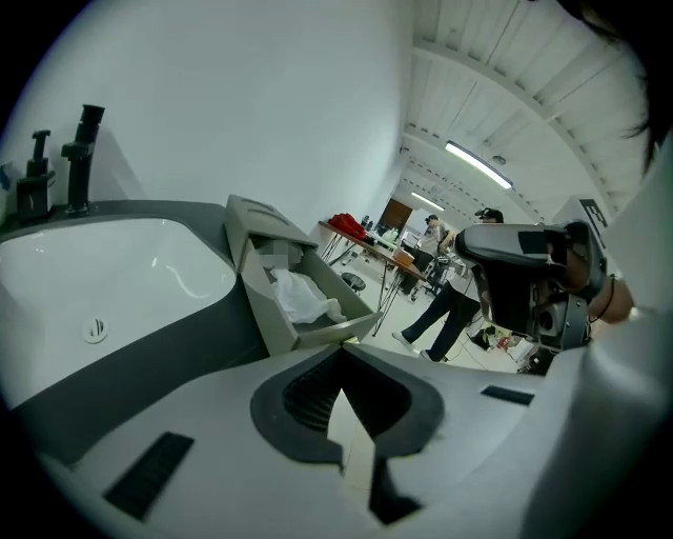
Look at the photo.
nearest pick (the surface at <324, 177>, the surface at <468, 160>): the surface at <324, 177>
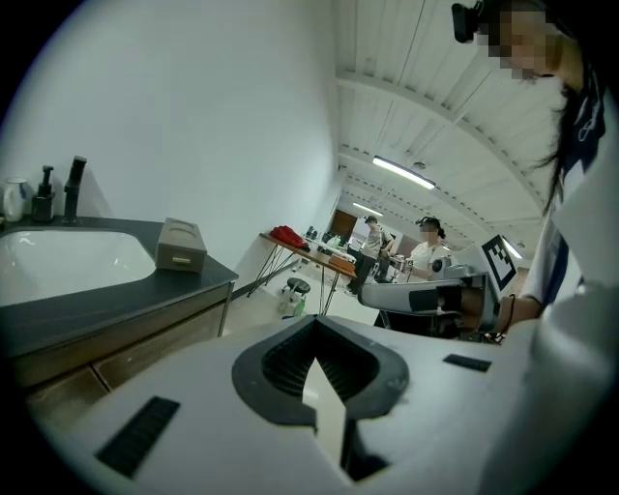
nearest pick (the surface at <258, 301>, the surface at <343, 198>): the surface at <258, 301>
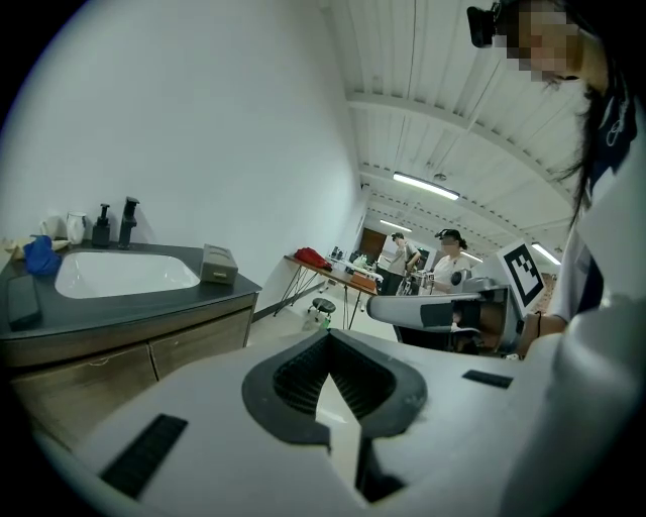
nearest pick (the surface at <394, 148>, the surface at <453, 238>): the surface at <453, 238>
